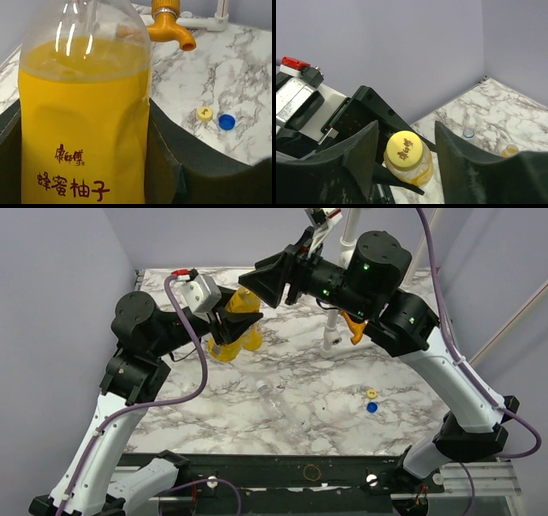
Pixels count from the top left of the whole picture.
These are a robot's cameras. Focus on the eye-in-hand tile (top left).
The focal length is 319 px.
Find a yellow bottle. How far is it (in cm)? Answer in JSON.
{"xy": [83, 131], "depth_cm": 9.0}
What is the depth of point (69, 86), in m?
0.088
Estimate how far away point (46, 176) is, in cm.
9.5
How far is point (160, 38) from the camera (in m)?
0.403
